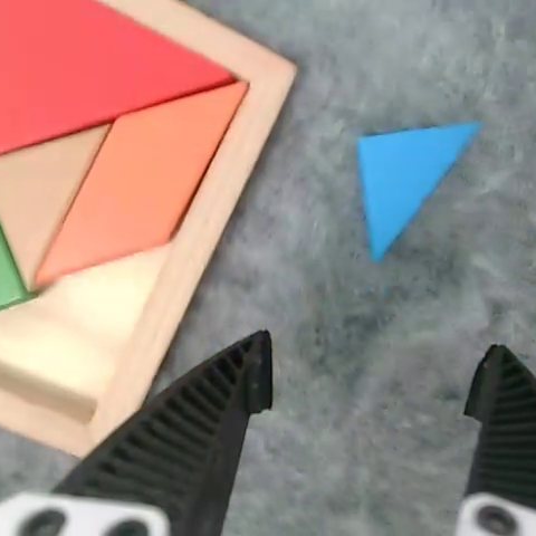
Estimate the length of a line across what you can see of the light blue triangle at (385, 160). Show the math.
True size ≈ 2.5 cm
Endpoints: (359, 141), (429, 193)
Size in pixels = √((429 - 359)² + (193 - 141)²) = 87 px
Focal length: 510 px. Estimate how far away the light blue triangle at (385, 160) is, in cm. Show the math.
Distance from the camera = focal length · true size / size in pixels = 510 · 2.5 / 87 = 14.7 cm
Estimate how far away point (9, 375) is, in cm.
13.9
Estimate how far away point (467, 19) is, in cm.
14.5
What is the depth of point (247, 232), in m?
0.148
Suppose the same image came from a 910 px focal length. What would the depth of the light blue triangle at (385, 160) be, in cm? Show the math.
Distance from the camera = focal length · true size / size in pixels = 910 · 2.5 / 87 = 26.1 cm
